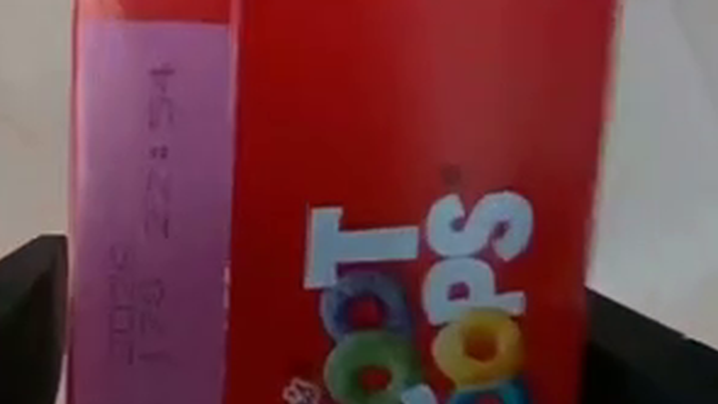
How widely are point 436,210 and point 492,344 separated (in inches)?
0.50

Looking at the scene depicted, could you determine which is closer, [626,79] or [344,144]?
[344,144]

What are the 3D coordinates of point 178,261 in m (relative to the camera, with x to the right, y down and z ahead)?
(-0.015, 0.005, 0.065)

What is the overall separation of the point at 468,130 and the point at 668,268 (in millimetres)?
163

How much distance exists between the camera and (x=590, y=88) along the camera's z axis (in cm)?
6.9

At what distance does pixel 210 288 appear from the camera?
0.214 ft

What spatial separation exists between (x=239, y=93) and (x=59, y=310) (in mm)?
45

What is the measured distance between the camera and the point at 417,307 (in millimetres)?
68

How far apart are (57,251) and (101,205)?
1.31 inches

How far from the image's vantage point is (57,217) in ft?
0.602

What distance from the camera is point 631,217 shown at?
209mm

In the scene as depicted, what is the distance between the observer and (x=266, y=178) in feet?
0.209

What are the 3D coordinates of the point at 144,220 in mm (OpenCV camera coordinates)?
(-18, 2, 64)

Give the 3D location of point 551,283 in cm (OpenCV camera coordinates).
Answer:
(1.6, 0.7, 7.1)

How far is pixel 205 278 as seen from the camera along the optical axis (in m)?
0.065

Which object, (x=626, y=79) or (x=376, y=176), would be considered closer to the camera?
(x=376, y=176)

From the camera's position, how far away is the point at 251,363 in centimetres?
6.7

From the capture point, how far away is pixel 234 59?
2.44 inches

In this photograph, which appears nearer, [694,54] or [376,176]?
[376,176]

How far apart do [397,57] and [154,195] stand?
23mm

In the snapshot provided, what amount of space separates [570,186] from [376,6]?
0.89 inches
